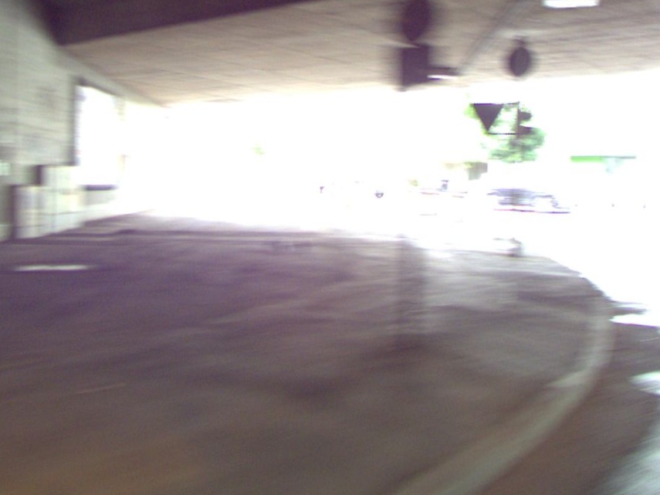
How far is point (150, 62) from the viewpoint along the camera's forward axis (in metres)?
19.7

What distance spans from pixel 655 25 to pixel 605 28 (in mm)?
865

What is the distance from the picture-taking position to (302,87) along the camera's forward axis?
24.3 metres

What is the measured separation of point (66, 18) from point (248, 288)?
10923 millimetres

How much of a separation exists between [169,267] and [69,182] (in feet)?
25.9

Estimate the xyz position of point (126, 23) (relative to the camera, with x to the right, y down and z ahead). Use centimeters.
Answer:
(-437, -464, 1584)

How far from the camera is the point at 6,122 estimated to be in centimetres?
1486

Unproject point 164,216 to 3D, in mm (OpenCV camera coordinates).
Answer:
(-4872, -853, 22156)

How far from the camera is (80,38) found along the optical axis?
16.9 m

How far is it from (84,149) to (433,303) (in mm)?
13621

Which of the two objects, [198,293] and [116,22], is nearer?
[198,293]

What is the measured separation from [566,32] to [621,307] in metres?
7.77

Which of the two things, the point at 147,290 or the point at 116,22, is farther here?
the point at 116,22

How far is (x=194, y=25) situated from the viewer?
601 inches

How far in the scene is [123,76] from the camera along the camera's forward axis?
22.4 meters

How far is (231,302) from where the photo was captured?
820cm

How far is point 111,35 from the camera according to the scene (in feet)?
53.3

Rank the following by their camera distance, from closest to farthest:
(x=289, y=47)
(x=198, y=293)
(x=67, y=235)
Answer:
(x=198, y=293), (x=67, y=235), (x=289, y=47)

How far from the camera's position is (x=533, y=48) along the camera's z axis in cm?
1737

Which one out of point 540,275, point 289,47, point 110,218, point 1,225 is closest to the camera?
point 540,275

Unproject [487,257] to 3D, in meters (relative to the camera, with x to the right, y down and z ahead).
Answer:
(2.81, 0.16, 14.49)

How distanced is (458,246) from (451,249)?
90 cm

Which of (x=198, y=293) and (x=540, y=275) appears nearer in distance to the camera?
(x=198, y=293)
